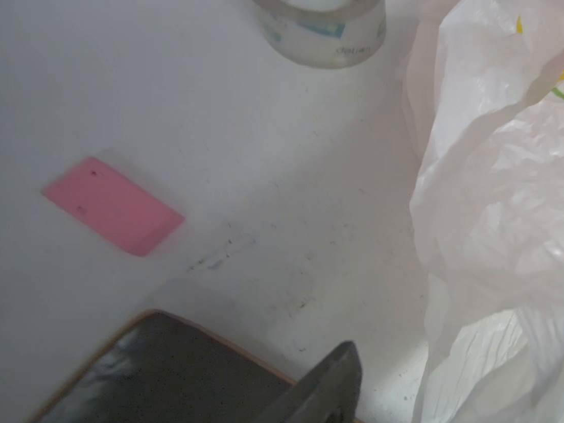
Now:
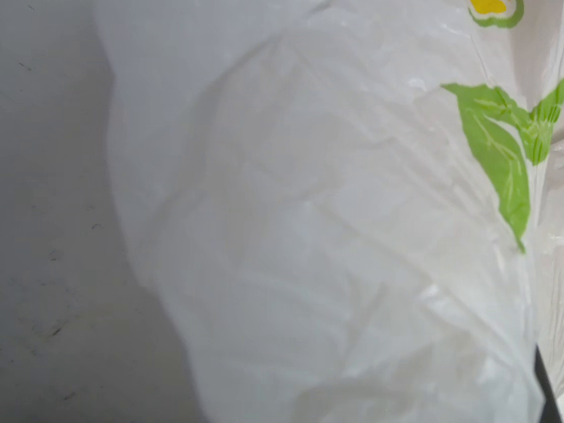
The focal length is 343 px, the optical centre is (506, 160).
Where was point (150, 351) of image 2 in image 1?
[344, 331]
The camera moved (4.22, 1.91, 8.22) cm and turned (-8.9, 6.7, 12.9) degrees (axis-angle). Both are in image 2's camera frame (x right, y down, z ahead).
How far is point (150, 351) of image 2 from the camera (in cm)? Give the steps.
In image 1: (344, 331)
Lens distortion: small, but non-square pixels can throw off triangulation
Depth by eye ≈ 14.8 cm
